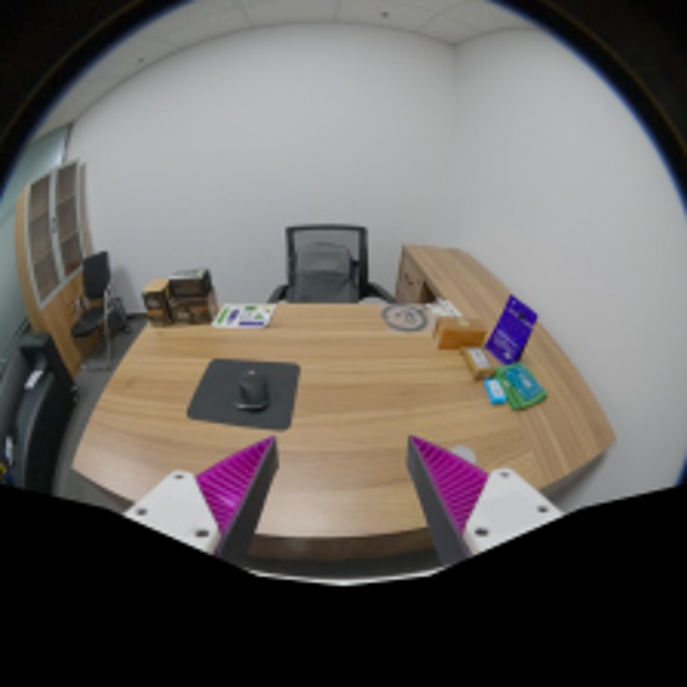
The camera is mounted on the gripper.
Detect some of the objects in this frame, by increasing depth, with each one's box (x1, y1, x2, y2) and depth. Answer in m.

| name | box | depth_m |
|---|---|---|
| black computer mouse | [236, 368, 270, 411] | 0.566 |
| black mouse pad | [187, 359, 301, 429] | 0.574 |
| small blue box | [485, 380, 506, 405] | 0.617 |
| green packet | [497, 362, 546, 408] | 0.617 |
| small brown box | [460, 347, 494, 380] | 0.693 |
| purple box | [485, 294, 537, 365] | 0.717 |
| small brown box | [141, 279, 172, 328] | 0.737 |
| small brown box | [432, 316, 488, 350] | 0.741 |
| small brown box | [169, 288, 218, 325] | 0.775 |
| black office chair | [267, 224, 396, 304] | 1.253 |
| wooden cabinet | [396, 248, 436, 304] | 1.441 |

